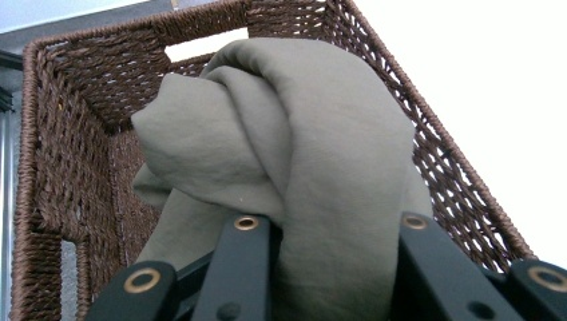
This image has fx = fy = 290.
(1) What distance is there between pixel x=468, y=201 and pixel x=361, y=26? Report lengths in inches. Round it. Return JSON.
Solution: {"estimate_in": 6}
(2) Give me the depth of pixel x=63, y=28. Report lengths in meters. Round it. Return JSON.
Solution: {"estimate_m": 1.18}
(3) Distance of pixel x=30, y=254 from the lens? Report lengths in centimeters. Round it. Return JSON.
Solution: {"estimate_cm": 15}
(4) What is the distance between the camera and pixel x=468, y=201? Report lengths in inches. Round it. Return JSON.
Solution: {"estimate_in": 7}
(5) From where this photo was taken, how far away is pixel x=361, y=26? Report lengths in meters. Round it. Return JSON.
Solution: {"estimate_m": 0.24}
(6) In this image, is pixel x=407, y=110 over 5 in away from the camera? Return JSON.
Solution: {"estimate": true}
